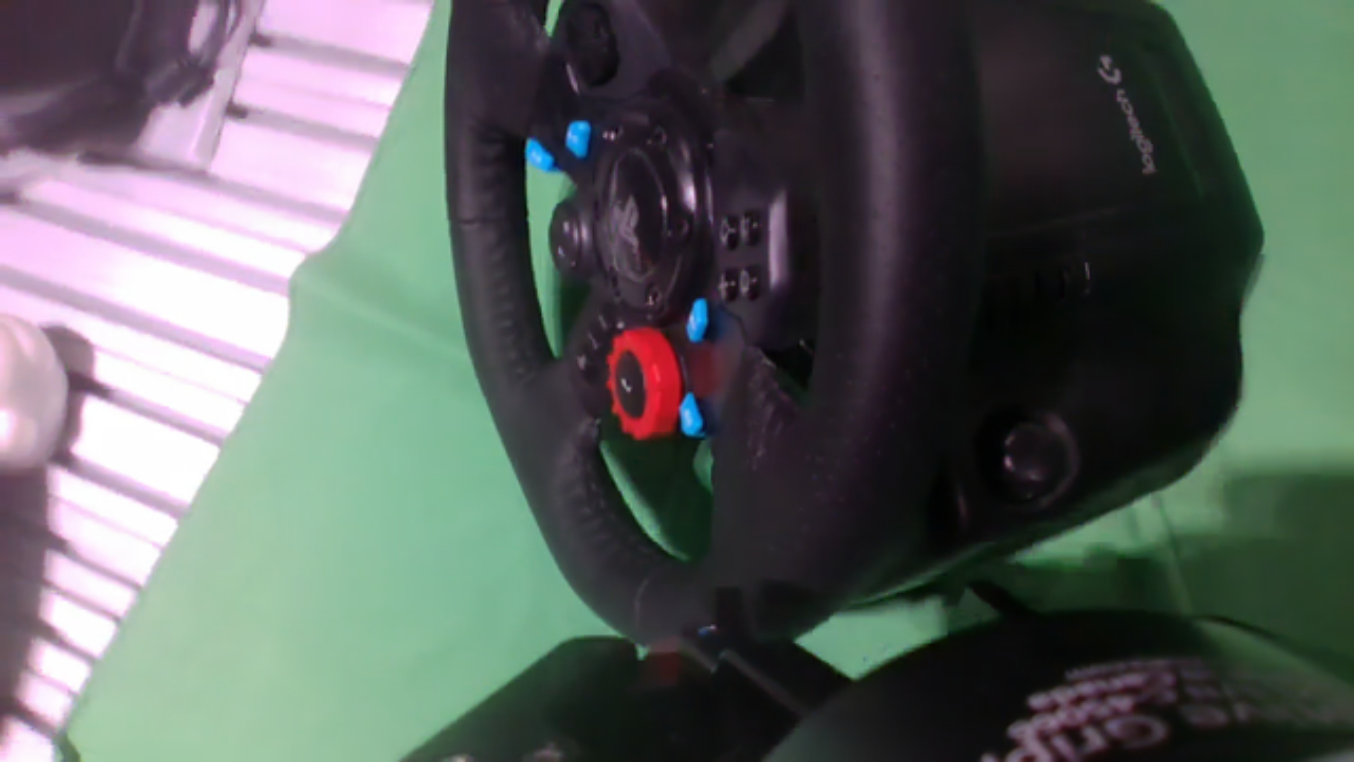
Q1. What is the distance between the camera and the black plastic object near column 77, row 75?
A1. 55.7 centimeters

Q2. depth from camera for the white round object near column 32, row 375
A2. 53.0 centimeters

